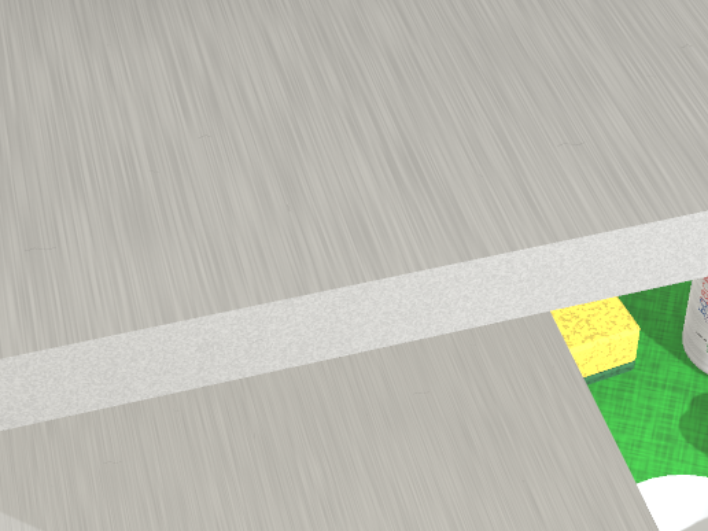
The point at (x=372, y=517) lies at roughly 444 millimeters from the camera.
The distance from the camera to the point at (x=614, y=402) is 733 millimeters.
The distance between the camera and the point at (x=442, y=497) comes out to 448 millimeters.
